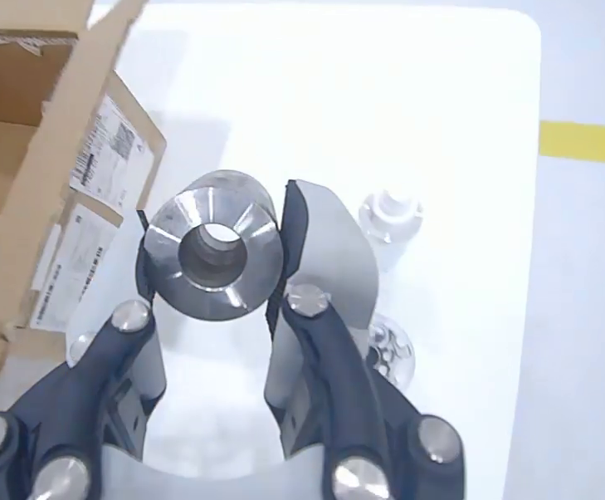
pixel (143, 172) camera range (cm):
37.0
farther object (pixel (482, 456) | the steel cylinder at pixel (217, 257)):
pixel (482, 456)
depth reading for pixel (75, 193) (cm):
27.3
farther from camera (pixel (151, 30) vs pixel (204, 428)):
pixel (151, 30)
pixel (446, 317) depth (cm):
34.3
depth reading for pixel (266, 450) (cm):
33.4
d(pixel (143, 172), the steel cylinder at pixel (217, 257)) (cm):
29.3
